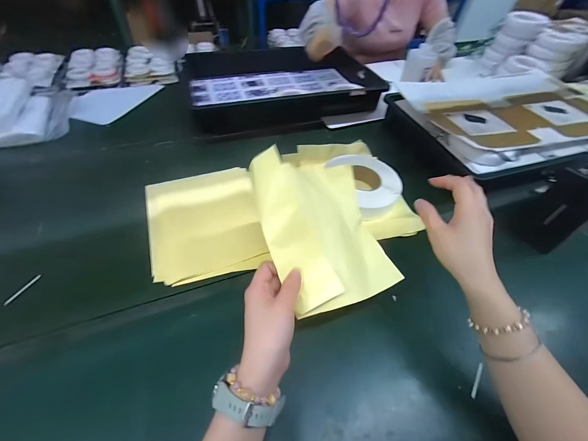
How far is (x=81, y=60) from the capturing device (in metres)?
1.888

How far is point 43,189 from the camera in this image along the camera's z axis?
0.638 m

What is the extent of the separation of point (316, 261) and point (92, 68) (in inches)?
95.33

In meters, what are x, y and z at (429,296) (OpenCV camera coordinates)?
(0.247, 0.138, 0.478)

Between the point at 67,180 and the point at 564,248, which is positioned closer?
the point at 564,248

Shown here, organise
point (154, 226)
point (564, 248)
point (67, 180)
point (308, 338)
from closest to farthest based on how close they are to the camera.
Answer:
point (154, 226) < point (308, 338) < point (564, 248) < point (67, 180)

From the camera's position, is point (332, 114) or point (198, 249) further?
point (332, 114)

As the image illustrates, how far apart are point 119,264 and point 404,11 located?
1285 mm

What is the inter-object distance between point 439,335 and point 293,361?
277 millimetres

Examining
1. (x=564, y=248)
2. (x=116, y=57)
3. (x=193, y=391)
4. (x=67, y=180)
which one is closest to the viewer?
(x=193, y=391)

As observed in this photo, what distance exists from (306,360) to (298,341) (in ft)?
0.125

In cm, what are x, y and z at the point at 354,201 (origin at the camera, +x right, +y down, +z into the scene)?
(8.9, -2.7, 38.3)

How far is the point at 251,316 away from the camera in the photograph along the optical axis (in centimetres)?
26.3

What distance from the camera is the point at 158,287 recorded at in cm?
41.5

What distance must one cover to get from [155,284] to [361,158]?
484mm

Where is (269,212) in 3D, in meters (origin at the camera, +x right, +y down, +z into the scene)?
(-0.028, -0.009, 0.296)

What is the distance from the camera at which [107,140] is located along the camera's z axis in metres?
0.739

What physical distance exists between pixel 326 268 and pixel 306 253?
0.030m

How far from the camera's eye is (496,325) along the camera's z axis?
0.271 meters

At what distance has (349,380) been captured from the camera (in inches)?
19.66

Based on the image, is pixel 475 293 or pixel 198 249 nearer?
pixel 475 293

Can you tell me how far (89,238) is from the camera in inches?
21.13

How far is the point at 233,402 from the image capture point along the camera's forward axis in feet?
0.753
